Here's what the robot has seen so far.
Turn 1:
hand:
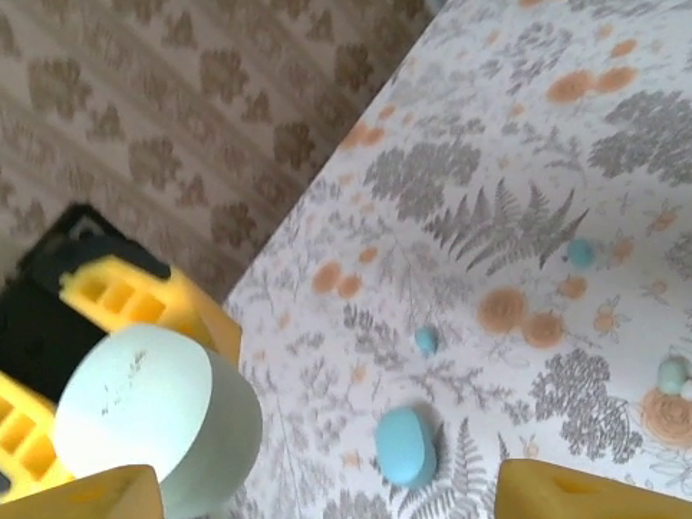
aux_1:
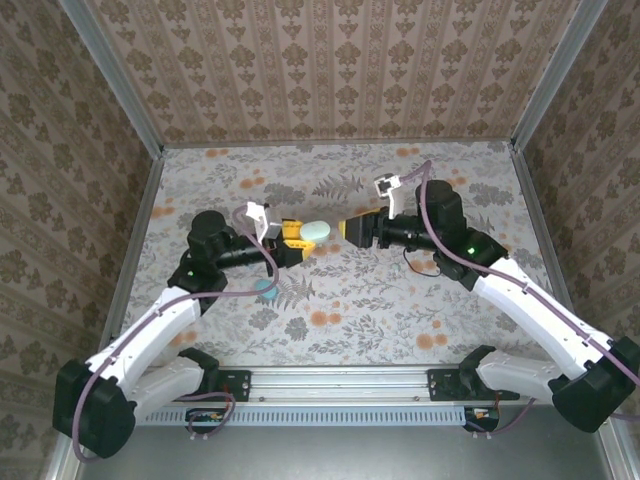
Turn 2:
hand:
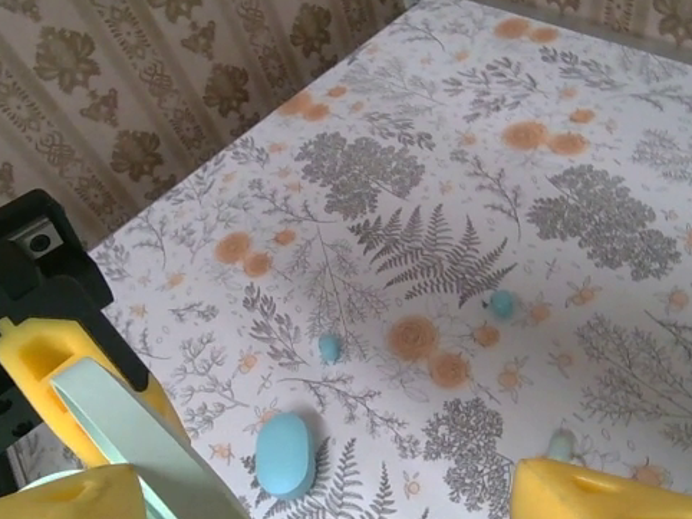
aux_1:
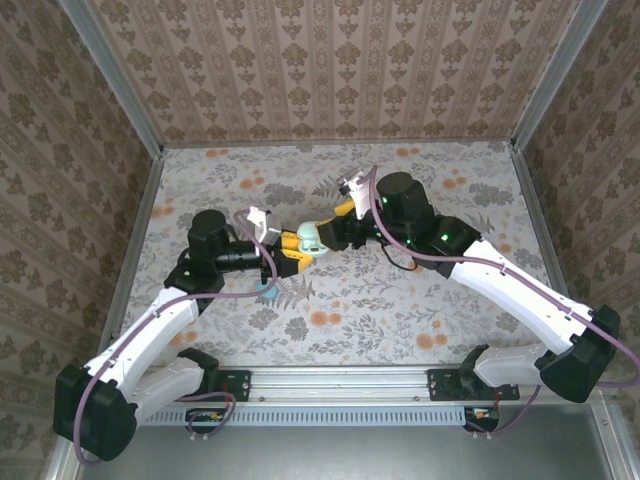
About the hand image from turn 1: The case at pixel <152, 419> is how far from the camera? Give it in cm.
About 12.0 cm.
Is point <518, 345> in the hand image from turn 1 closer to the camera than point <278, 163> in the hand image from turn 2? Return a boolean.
True
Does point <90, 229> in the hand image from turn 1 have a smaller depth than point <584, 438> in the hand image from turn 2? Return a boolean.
True
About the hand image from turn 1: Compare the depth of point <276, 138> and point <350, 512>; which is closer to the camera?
Point <350, 512>.
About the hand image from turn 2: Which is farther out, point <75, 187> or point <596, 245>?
Point <75, 187>.
